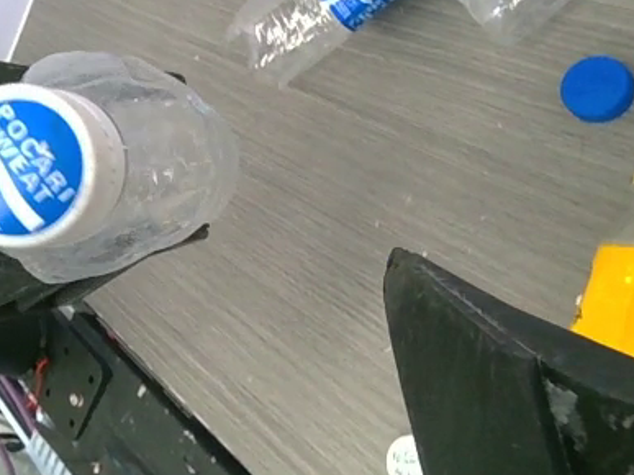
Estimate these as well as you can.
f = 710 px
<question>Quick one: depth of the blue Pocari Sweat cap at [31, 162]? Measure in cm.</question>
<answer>11.4</answer>
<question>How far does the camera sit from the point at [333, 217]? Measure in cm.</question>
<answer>43.8</answer>
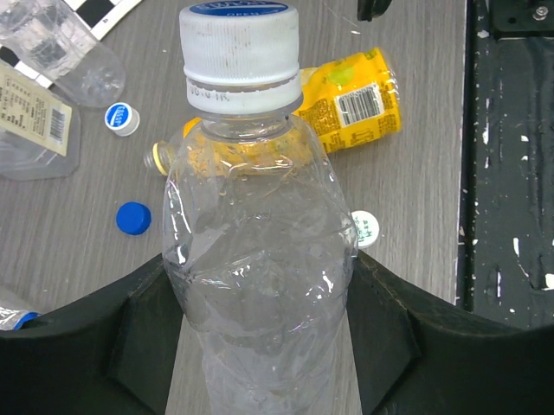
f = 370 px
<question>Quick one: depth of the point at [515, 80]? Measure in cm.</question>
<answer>31.5</answer>
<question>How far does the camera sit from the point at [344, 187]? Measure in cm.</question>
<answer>32.3</answer>
